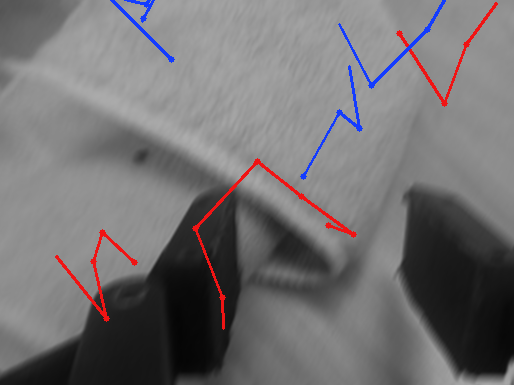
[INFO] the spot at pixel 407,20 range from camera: 18.0 cm
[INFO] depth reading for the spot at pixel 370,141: 12.3 cm
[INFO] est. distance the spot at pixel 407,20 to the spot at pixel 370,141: 8.9 cm
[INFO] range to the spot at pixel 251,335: 12.9 cm
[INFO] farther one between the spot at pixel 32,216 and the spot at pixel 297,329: the spot at pixel 32,216
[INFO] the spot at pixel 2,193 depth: 16.8 cm
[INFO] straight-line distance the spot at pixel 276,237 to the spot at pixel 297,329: 3.1 cm
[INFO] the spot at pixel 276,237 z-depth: 12.0 cm
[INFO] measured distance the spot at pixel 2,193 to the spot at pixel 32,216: 1.9 cm
